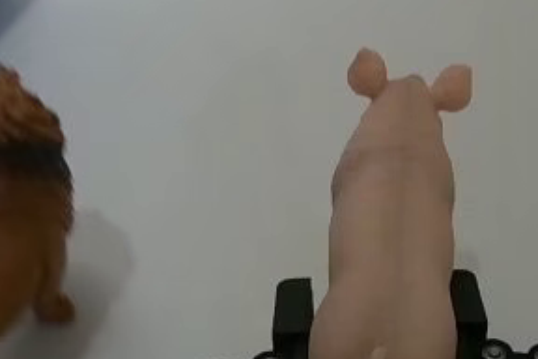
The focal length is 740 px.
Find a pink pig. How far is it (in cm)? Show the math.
Pixel: (387, 225)
Edges: (329, 240), (453, 257)
Apparent span = √((453 − 329)² + (257 − 240)²) = 125 px
Actual span ≈ 2.7 cm
Distance = focal length × actual span ÷ apparent span = 740 × 2.7 ÷ 125 = 16.0 cm
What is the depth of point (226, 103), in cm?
27.6
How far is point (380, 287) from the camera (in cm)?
15.2
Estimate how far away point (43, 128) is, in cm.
18.5
